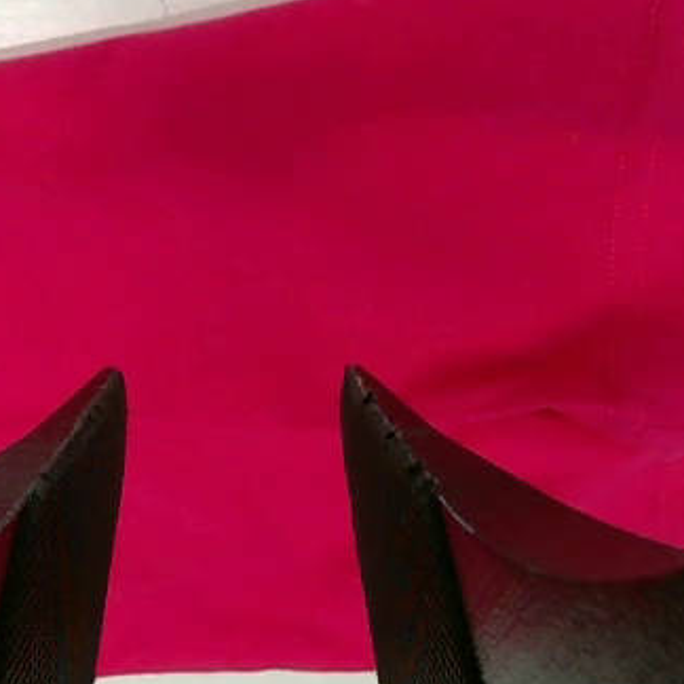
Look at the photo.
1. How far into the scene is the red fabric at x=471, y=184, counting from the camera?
210mm
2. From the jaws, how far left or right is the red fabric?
59mm right
